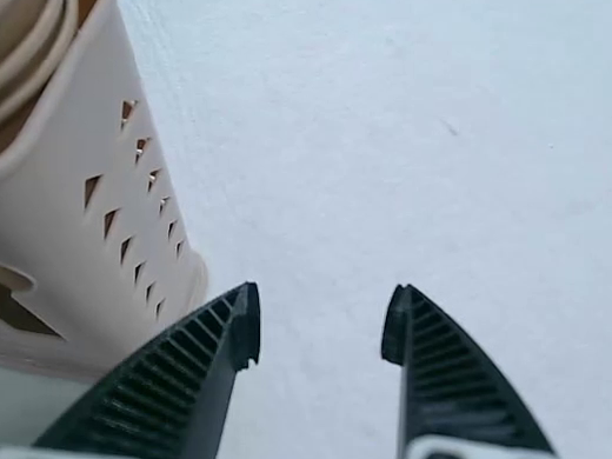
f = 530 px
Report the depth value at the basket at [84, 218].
0.131 m.

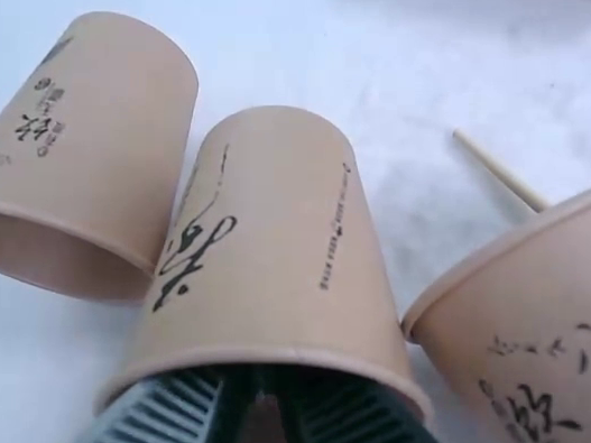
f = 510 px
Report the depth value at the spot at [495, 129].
0.169 m.

